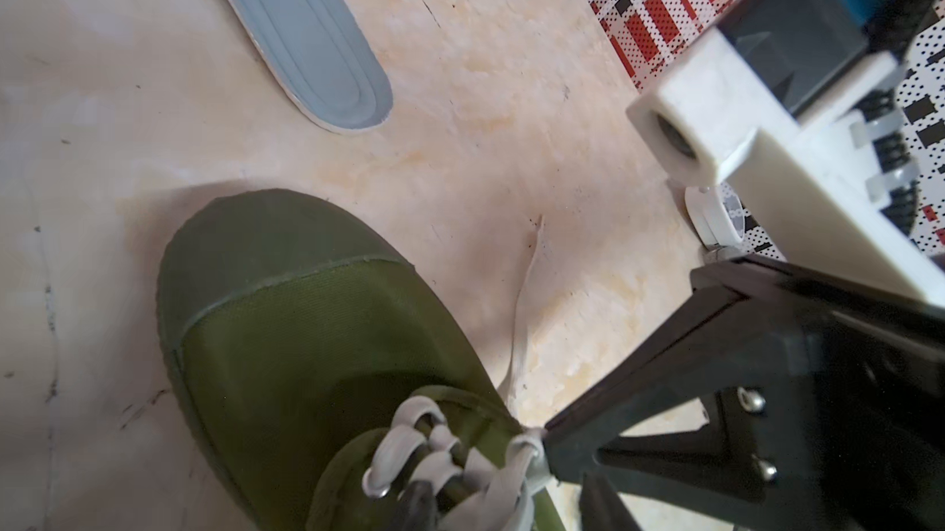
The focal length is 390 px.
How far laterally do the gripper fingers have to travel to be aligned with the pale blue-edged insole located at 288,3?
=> Left 123 mm
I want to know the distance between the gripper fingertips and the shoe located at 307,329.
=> 87 mm
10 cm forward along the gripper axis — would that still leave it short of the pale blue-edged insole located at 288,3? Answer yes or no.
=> Yes
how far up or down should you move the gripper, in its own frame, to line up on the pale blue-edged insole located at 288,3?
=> Up 120 mm
